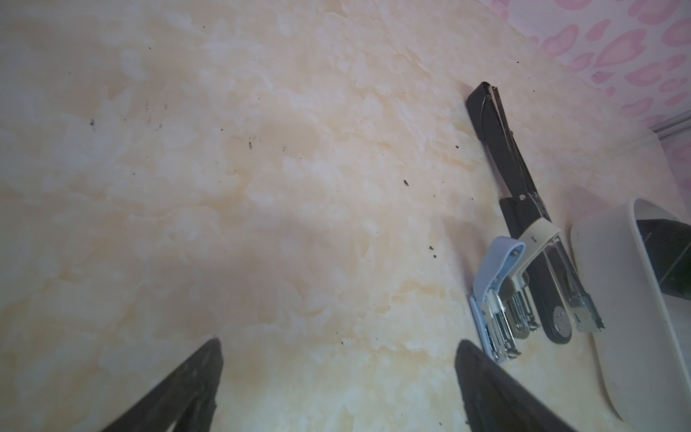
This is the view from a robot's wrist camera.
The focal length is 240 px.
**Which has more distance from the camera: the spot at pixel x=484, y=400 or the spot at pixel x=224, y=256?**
The spot at pixel x=224, y=256

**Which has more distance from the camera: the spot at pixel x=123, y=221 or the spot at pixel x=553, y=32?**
The spot at pixel x=553, y=32

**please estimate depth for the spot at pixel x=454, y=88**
32.0 cm

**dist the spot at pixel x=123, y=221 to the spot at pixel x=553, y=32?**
74.5 cm

